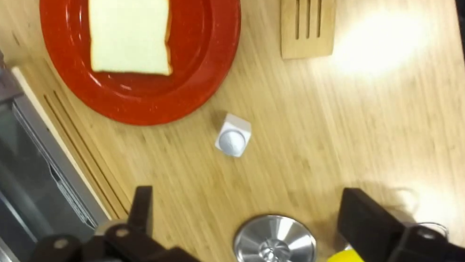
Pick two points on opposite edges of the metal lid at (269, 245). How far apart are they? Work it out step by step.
Physical size ≈ 12.2 cm
Edges: (233, 245), (315, 245)
Size in the image = 315 - 233 = 82 px
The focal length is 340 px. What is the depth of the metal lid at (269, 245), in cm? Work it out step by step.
Depth = focal length × physical size / size in the image = 340 × 12.2 / 82 = 50.6 cm
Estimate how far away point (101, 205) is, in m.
0.52
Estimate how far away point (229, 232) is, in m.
0.55
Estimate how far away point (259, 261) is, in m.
0.55
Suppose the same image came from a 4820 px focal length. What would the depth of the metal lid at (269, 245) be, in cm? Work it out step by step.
Depth = focal length × physical size / size in the image = 4820 × 12.2 / 82 = 717.1 cm
